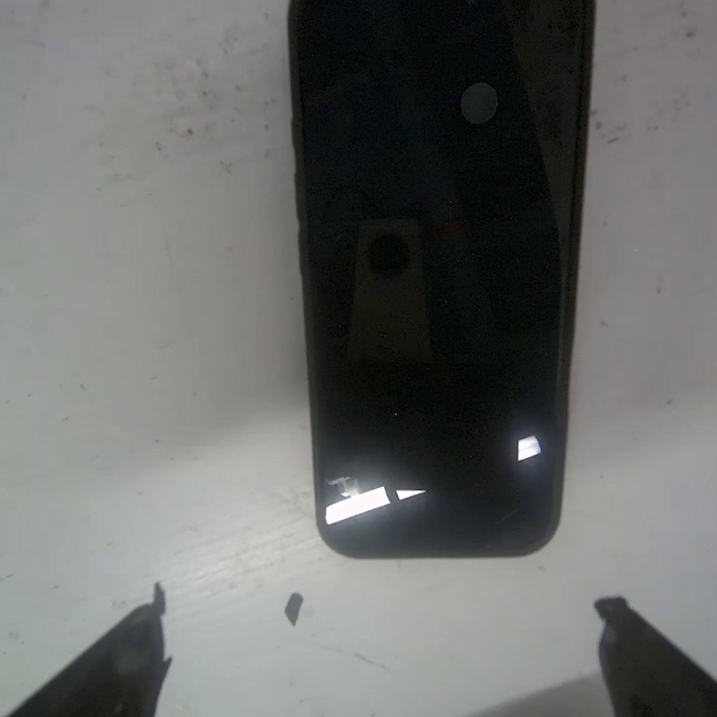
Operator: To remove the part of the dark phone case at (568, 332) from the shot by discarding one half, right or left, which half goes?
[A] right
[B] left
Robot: [A] right
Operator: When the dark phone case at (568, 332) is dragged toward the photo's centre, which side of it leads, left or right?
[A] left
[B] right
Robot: [A] left
